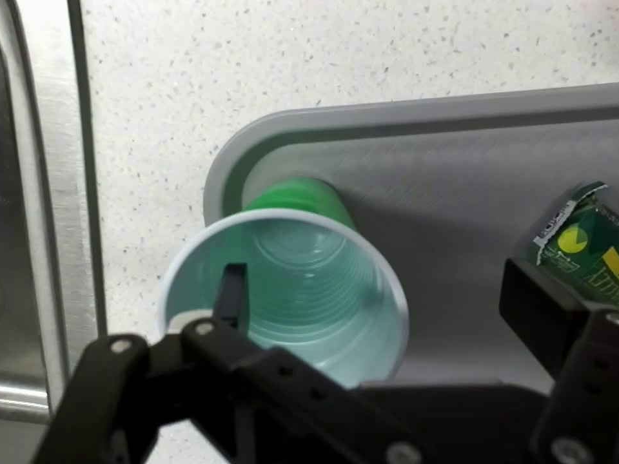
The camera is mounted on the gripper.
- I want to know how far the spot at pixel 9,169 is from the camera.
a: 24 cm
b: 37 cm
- b
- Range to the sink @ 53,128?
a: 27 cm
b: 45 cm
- a
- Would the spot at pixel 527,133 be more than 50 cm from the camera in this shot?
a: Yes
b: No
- b
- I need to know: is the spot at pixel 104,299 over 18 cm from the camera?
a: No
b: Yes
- b
